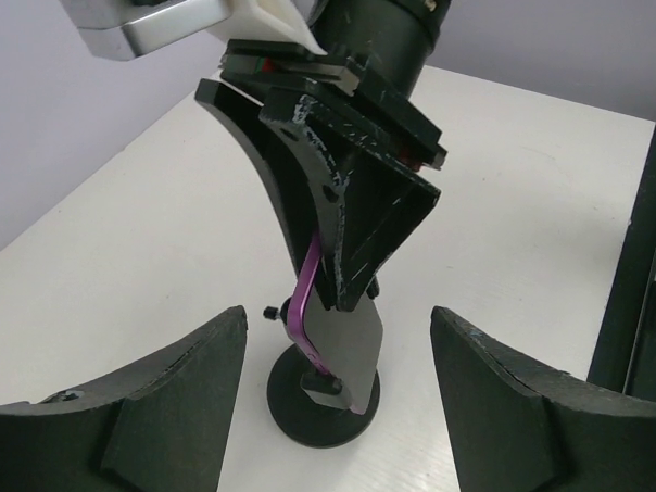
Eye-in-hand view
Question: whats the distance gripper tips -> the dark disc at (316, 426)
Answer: Approximately 11.2 in

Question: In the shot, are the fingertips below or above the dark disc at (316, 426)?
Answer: Above

